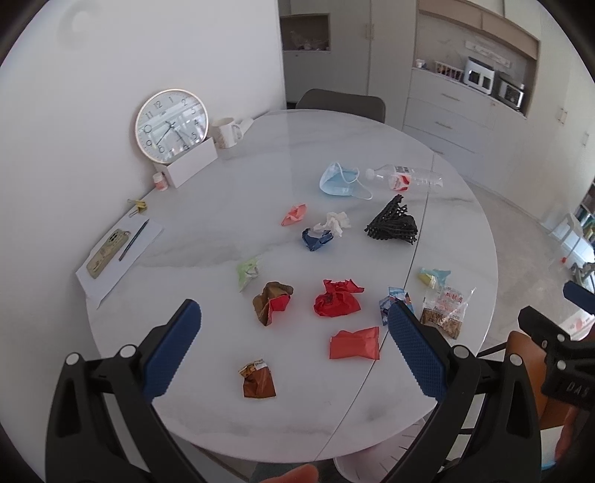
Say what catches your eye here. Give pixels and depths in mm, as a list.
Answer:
- littered table [208,223]: 535 mm
- flat red packet [355,343]: 329 mm
- brown wrapper [258,379]: 301 mm

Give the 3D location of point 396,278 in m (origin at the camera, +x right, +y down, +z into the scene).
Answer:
(0.203, 0.071, 0.419)

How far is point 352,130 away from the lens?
0.834 m

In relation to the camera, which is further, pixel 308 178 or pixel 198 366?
pixel 308 178

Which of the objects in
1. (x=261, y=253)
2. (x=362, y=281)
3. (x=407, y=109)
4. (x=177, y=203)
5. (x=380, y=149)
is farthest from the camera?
(x=407, y=109)

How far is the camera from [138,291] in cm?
42.0

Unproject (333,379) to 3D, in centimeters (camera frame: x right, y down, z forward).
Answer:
(6.1, 21.8, 31.2)

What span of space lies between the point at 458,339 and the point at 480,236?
31.5cm

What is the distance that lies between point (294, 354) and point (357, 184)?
0.461 meters

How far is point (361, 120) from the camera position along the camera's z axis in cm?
90.7

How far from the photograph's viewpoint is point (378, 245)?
1.540 feet

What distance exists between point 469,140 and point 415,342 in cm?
242.3

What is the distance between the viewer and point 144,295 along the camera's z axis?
41.4cm

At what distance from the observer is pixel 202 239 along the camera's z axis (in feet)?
1.654

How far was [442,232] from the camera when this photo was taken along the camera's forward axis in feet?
1.586

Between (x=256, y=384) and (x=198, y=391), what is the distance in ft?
0.353

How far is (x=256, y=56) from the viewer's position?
77.5 cm

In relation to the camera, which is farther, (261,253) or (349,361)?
(261,253)
